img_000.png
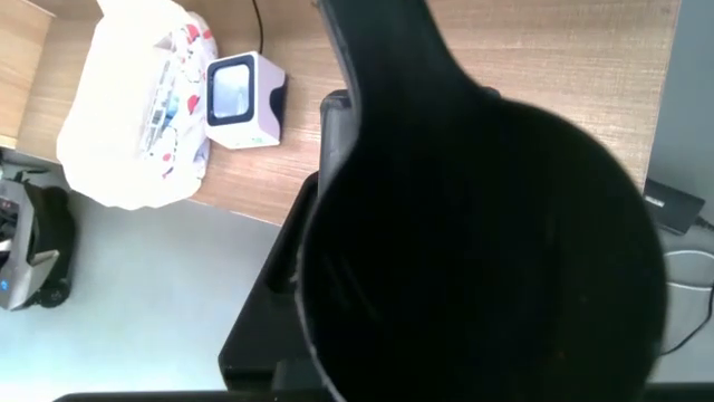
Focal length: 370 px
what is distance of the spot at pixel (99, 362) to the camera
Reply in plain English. The camera sees the spot at pixel (99, 362) at a depth of 1.55 m.
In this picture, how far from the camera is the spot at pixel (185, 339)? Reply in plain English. The z-distance from the camera to the spot at pixel (185, 339) is 1.39 m.
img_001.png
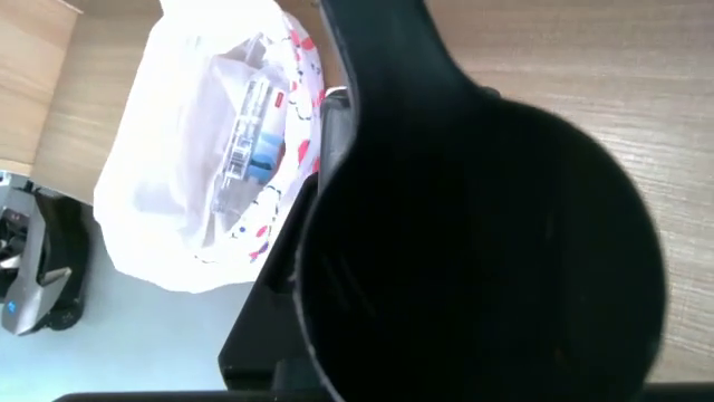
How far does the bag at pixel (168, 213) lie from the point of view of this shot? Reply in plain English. The estimated depth of the bag at pixel (168, 213) from the camera is 0.44 m.
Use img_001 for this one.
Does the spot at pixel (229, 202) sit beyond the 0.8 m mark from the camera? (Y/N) N
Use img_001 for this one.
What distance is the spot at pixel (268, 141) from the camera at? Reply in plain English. From the lens, the spot at pixel (268, 141) is about 0.38 m away.
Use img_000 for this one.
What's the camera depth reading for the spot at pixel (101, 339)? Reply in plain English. The spot at pixel (101, 339) sits 1.57 m from the camera.
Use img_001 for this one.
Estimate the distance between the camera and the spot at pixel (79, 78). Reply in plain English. The camera depth at the spot at pixel (79, 78) is 0.64 m.
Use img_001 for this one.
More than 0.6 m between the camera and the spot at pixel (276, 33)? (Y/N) N
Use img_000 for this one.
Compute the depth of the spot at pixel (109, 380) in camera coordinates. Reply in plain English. The camera's distance to the spot at pixel (109, 380) comes out to 1.50 m.
